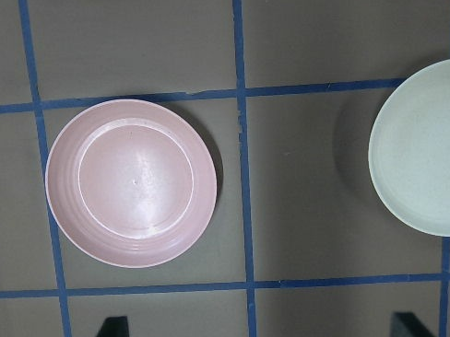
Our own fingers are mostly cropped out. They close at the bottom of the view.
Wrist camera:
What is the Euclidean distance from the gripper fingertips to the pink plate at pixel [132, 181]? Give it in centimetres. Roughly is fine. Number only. 39
